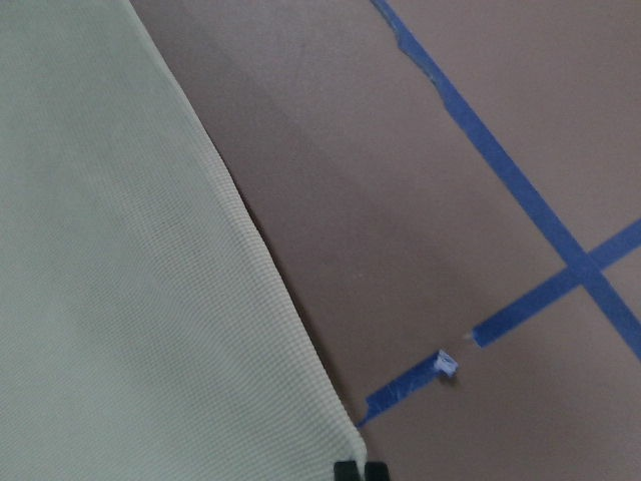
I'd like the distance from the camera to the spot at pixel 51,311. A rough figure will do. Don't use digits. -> Twenty-six centimetres
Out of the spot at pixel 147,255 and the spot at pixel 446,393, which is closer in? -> The spot at pixel 446,393
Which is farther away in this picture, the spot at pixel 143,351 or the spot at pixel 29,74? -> The spot at pixel 29,74
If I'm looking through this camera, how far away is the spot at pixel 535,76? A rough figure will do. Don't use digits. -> Twenty-three centimetres
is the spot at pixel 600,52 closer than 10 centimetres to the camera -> Nope
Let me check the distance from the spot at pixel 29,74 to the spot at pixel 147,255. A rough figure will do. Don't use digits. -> Fourteen centimetres
